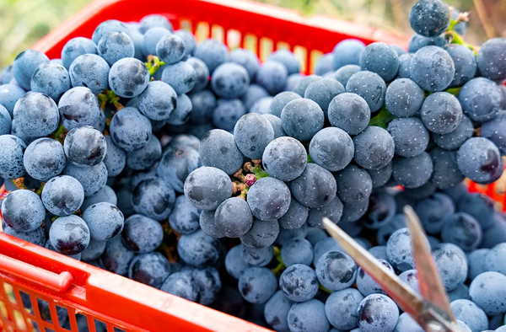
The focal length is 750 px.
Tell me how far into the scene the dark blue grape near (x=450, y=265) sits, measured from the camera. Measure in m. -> About 0.27 meters.
